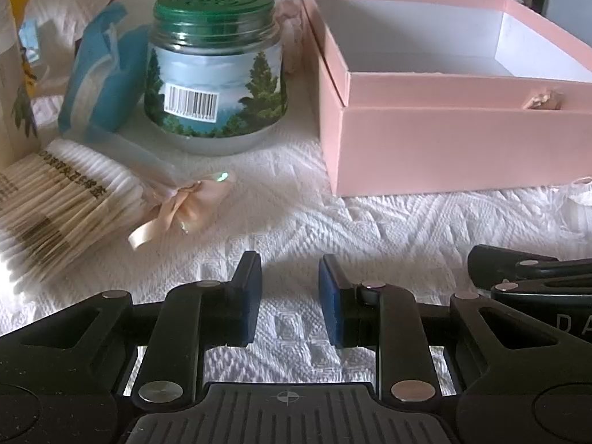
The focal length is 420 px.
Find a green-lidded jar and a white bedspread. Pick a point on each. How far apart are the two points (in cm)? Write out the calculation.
Green-lidded jar: pixel (216, 94), depth ~ 22.1 cm
White bedspread: pixel (283, 215), depth ~ 20.9 cm
Gap in the image plane ~ 7.2 cm
Depth gap = 22.1 - 20.9 = 1.2 cm
Straight-line distance = sqrt(gap in the image plane**2 + depth gap**2) = sqrt(7.2**2 + 1.2**2) = 7.3 cm
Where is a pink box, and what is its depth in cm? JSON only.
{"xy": [445, 89], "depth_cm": 18.6}
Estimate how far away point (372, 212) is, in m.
0.211
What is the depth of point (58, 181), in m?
0.179
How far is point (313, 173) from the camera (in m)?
0.238
